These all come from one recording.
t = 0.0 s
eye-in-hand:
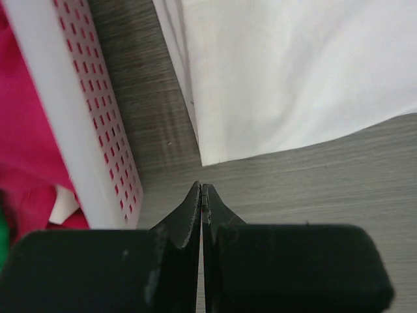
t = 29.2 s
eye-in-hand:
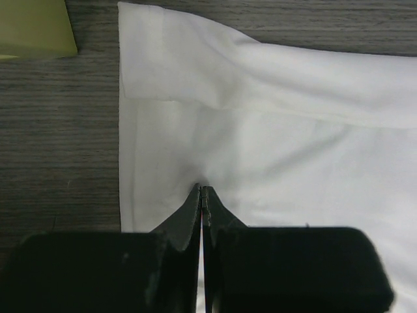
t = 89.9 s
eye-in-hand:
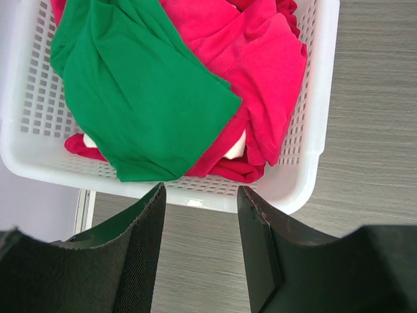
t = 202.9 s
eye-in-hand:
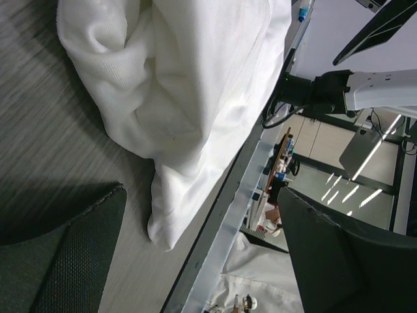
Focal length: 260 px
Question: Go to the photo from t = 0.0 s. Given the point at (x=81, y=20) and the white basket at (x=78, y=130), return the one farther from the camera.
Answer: The point at (x=81, y=20), I'd say.

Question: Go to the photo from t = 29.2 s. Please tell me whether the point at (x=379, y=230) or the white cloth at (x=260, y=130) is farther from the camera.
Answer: The point at (x=379, y=230), I'd say.

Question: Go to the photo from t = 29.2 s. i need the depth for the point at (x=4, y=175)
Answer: Approximately 142 millimeters.

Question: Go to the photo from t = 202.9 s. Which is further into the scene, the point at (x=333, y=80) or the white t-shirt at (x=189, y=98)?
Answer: The point at (x=333, y=80).

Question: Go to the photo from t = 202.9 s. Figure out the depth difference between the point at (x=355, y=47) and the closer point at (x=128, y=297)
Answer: That's about 61 millimeters.

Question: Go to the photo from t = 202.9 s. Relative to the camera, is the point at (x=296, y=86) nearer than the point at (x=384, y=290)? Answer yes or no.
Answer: no

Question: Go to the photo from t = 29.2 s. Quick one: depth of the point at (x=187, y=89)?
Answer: Maybe 128 millimeters.

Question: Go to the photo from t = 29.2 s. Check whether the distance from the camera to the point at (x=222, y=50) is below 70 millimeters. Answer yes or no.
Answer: no

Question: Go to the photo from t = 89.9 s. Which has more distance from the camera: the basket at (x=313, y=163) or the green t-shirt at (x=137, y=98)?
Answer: I'd go with the green t-shirt.

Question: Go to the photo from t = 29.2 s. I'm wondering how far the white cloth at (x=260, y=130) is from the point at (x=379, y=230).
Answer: They're about 109 millimeters apart.

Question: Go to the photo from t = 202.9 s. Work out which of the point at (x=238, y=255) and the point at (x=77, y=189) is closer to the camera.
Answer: The point at (x=77, y=189) is the nearer one.

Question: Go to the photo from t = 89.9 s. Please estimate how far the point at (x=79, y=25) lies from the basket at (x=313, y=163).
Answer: Best guess: 291 millimeters.

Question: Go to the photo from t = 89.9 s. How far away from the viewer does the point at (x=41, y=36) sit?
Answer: Approximately 317 millimeters.

